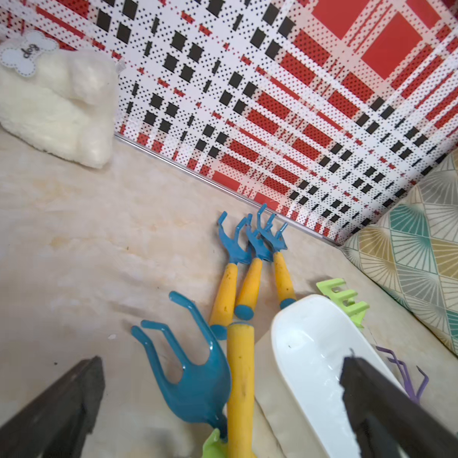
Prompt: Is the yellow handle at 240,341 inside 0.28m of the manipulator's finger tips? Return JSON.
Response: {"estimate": true}

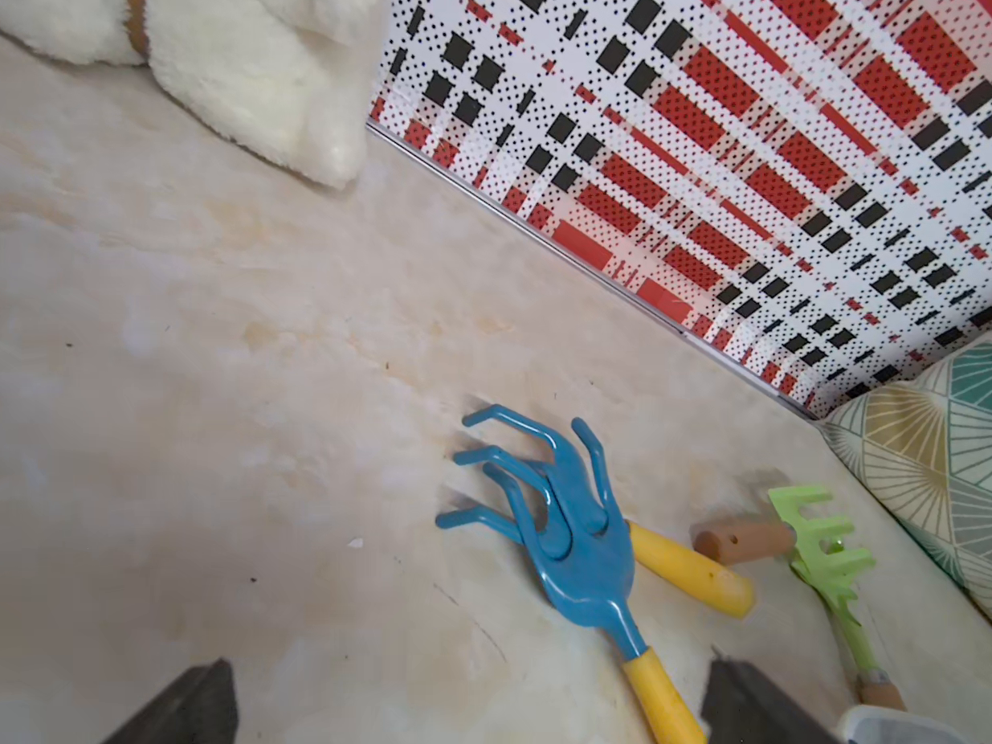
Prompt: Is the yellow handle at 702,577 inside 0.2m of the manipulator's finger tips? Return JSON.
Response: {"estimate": false}

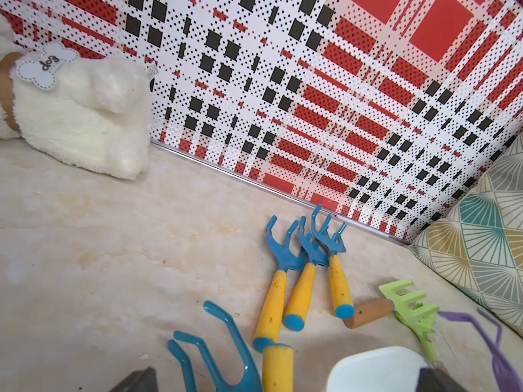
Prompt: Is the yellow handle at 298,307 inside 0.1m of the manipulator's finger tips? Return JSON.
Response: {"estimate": false}

